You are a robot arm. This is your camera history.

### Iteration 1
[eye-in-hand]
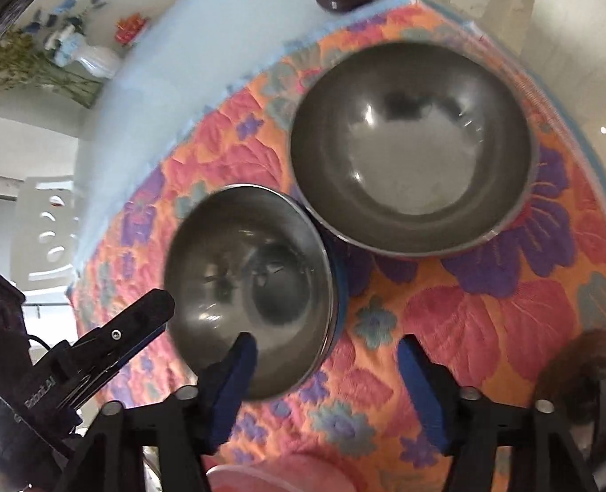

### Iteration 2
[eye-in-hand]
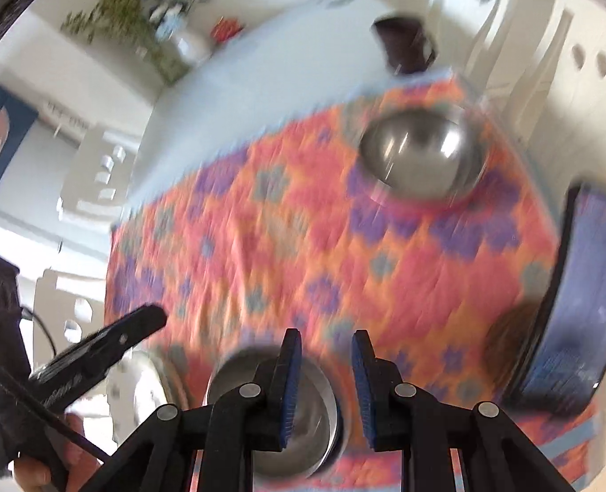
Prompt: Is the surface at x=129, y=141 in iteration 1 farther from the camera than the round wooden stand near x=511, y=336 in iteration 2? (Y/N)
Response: Y

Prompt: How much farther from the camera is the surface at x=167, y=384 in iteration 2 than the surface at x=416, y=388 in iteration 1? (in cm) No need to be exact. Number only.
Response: 19

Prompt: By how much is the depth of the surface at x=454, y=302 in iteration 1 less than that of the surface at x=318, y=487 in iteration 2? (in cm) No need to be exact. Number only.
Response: 6

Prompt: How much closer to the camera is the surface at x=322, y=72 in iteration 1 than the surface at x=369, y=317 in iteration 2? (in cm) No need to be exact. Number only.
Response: 12

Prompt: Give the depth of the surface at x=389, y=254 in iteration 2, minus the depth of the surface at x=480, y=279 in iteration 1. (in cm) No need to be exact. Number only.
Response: 12

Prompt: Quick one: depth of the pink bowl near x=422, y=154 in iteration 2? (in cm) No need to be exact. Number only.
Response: 25

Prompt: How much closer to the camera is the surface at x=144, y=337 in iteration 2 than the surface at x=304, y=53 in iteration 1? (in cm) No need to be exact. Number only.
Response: 6

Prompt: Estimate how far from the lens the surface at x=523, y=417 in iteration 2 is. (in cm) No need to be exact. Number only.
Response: 15

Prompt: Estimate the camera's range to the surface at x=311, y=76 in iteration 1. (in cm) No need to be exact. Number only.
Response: 21

